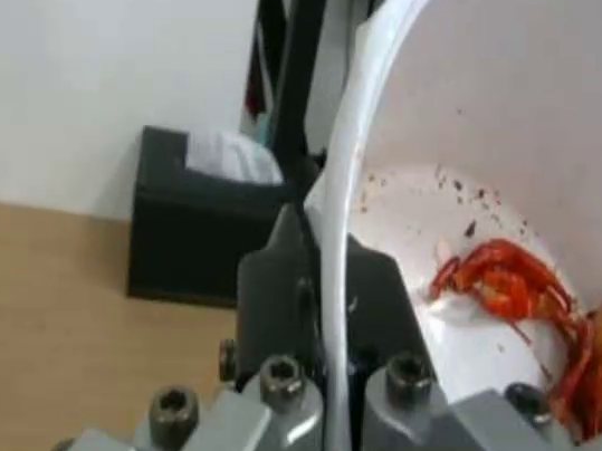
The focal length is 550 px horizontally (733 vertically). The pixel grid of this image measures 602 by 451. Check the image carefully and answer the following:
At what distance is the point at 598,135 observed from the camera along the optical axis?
23.4 cm

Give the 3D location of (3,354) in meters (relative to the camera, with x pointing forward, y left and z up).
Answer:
(0.445, 0.256, -0.083)

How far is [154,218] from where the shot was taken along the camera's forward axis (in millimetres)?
512

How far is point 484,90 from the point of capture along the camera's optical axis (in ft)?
0.722

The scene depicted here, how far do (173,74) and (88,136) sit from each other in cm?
11.2

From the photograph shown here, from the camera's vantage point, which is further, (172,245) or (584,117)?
(172,245)

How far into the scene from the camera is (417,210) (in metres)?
0.223

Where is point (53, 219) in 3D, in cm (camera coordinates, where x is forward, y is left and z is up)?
(60.8, 28.8, 0.6)

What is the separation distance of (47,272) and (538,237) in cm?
46.7

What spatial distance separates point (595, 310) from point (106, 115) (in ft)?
1.667

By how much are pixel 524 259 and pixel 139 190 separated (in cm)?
36.7

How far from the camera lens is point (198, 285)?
55.0 centimetres

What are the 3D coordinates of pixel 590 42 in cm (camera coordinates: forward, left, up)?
(21.6, -11.0, 5.2)

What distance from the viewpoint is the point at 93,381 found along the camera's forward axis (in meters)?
0.450

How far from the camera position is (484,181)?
0.783 feet

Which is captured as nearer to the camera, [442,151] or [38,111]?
[442,151]

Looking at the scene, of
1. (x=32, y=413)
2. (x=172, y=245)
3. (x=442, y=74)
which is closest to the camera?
(x=442, y=74)

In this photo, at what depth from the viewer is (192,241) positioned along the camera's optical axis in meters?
0.530

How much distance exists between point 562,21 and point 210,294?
41.0 cm

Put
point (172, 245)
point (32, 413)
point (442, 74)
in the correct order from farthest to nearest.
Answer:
point (172, 245) > point (32, 413) > point (442, 74)

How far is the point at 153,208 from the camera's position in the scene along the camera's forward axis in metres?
0.508

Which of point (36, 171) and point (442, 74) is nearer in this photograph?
point (442, 74)

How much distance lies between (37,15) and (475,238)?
499 mm
